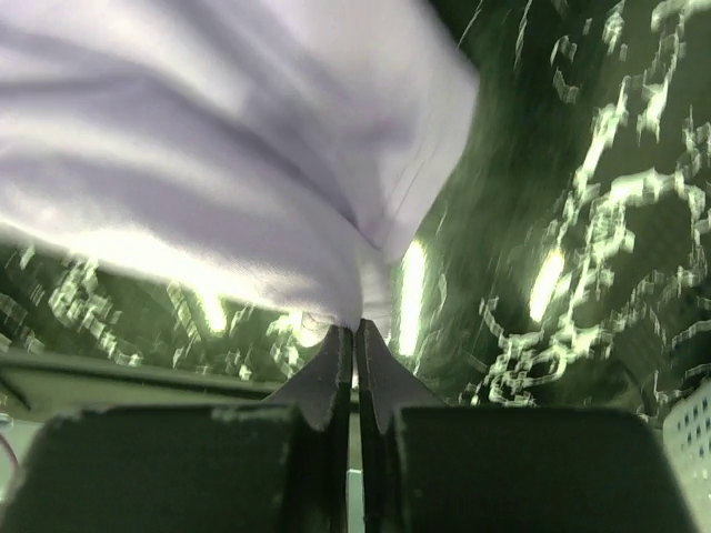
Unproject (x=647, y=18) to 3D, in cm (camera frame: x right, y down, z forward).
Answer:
(9.5, -8.4, 14.3)

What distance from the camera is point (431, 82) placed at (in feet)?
0.528

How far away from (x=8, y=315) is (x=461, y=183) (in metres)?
0.361

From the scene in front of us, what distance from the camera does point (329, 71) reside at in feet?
0.527

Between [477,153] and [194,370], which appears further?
[194,370]

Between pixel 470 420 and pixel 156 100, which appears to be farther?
pixel 156 100

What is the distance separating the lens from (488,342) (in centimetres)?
28.2

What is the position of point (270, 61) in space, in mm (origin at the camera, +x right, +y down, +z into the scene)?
(-33, -78, 160)

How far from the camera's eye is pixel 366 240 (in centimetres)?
19.3

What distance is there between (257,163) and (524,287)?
158mm

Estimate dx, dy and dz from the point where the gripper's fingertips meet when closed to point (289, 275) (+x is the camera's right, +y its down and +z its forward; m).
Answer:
(-0.026, -0.018, 0.025)

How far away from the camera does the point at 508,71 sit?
161mm

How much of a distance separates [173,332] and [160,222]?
170mm

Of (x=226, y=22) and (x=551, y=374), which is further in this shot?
(x=551, y=374)

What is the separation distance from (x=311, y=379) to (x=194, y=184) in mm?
115

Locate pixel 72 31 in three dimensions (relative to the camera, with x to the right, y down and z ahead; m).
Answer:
(-0.106, -0.088, 0.159)

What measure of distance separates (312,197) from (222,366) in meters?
0.224

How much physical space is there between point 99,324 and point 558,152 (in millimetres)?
333

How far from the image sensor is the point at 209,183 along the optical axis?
17.3cm

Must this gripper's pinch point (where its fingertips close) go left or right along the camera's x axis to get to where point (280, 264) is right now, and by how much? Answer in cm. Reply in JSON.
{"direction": "left", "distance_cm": 3.0}

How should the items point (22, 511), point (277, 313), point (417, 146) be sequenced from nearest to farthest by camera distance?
point (22, 511), point (417, 146), point (277, 313)

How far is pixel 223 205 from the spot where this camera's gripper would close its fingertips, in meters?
0.075

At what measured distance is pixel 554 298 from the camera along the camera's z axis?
24.5cm

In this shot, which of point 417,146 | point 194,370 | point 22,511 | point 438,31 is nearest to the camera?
point 22,511

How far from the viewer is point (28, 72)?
16.6cm

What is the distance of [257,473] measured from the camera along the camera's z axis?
3.1cm

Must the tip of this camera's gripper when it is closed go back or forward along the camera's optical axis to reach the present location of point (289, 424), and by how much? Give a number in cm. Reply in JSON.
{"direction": "back", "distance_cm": 11.3}
